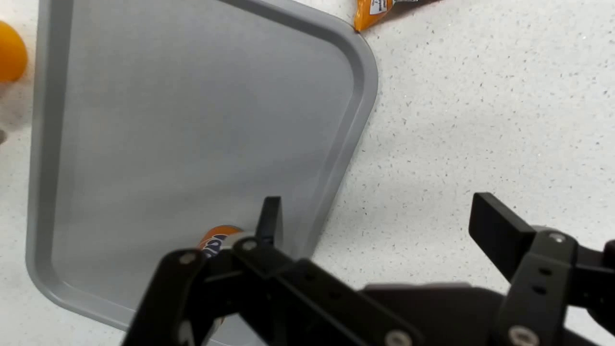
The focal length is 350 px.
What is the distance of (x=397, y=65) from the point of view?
0.30 meters

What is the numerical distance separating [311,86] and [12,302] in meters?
0.49

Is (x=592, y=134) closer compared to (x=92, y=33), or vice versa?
(x=592, y=134)

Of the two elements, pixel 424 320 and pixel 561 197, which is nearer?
pixel 424 320

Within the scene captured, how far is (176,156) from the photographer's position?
35.8 centimetres

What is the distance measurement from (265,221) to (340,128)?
0.21m

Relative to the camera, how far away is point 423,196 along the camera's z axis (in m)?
0.34

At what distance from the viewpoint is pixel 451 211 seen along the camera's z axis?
34.4cm

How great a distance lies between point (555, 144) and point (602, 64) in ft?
0.23

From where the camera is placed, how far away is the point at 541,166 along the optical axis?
1.048 ft

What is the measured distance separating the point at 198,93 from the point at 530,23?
11.49 inches

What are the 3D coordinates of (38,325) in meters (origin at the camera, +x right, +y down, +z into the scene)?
(-0.363, 0.208, 0.468)

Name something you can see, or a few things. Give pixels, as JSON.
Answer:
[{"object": "can", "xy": [215, 240]}]

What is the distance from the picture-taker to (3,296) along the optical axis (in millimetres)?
459

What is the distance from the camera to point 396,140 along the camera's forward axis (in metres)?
0.33

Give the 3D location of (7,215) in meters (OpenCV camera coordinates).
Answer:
(-0.356, 0.055, 0.412)

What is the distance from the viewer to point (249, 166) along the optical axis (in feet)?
1.15

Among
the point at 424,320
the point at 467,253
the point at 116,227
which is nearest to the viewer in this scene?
the point at 424,320
